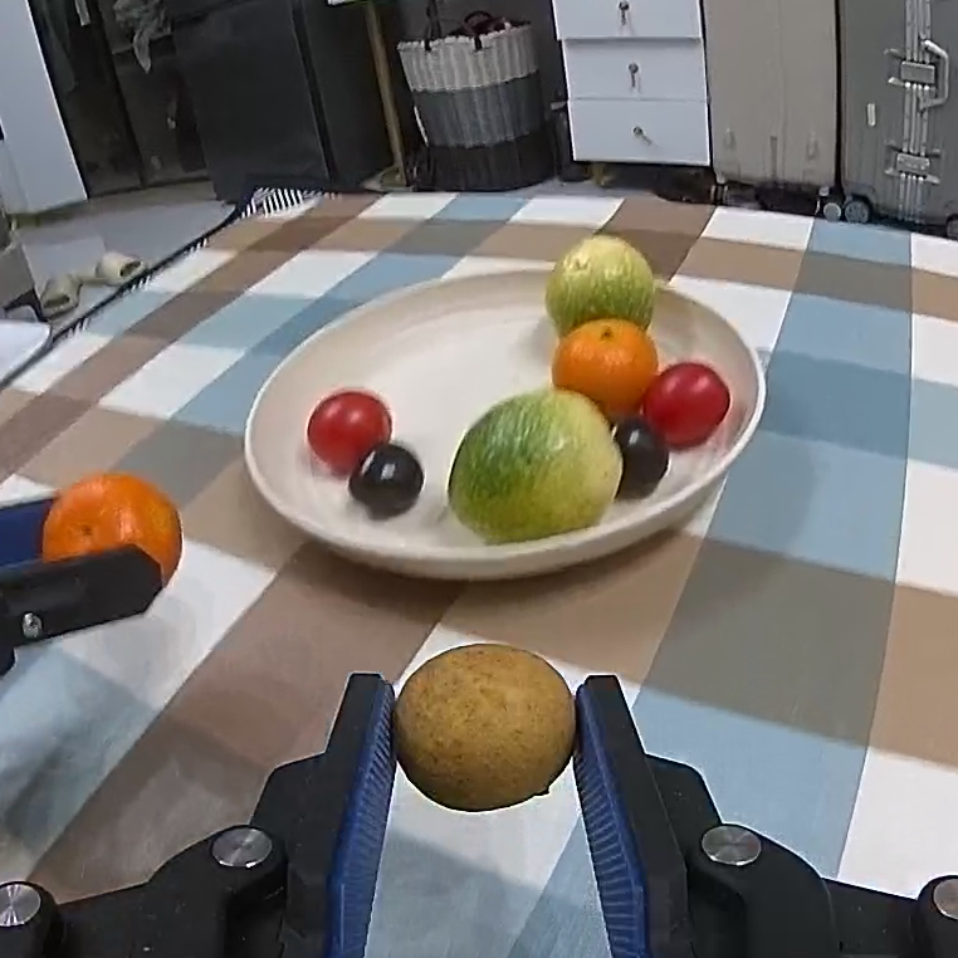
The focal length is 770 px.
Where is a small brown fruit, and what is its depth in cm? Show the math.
Pixel: (484, 727)
Endpoints: (478, 644), (492, 809)
Span in pixels = √((492 - 478)² + (809 - 644)²) = 166 px
Physical span ≈ 2.6 cm
Depth = focal length × physical span / span in pixels = 770 × 2.6 / 166 = 12.1 cm
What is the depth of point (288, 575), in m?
0.26
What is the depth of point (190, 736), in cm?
21.6
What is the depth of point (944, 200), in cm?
135.9
